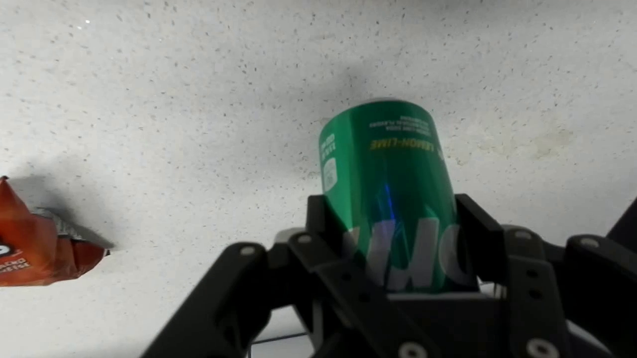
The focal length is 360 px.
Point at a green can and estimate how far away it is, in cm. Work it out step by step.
Pixel: (388, 190)
Opposite edges: (337, 218), (451, 188)
Size in the image = sqrt((451 - 337)**2 + (218 - 188)**2) = 118 px
Physical size ~ 4.7 cm
Distance from the camera = focal length * physical size / size in the image = 360 * 4.7 / 118 = 14.3 cm
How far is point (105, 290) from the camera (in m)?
0.413
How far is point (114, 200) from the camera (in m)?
0.325
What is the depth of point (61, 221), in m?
0.321
